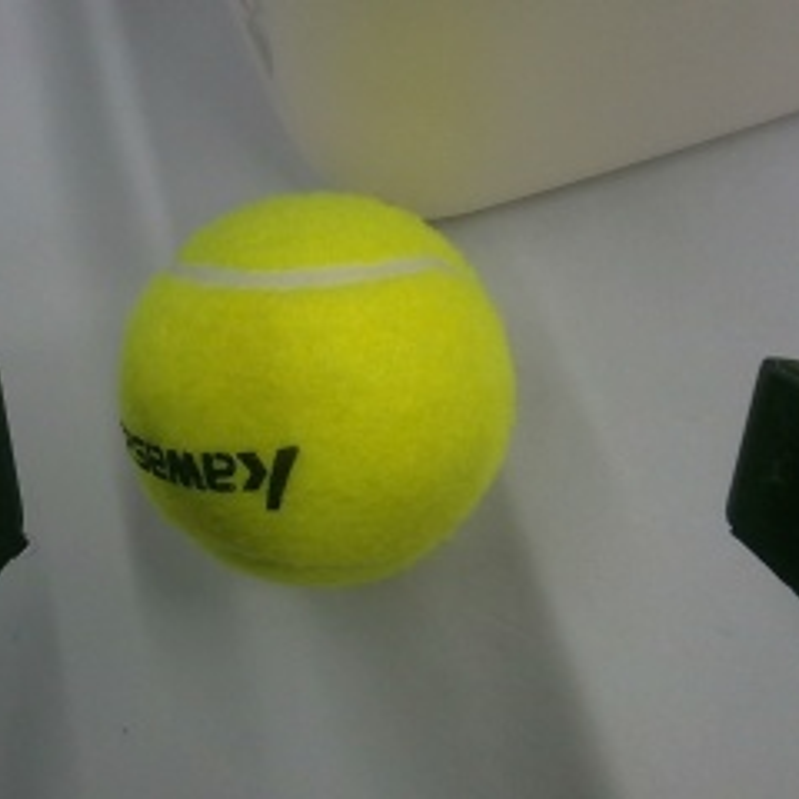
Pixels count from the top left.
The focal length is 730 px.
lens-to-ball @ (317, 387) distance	4 in.
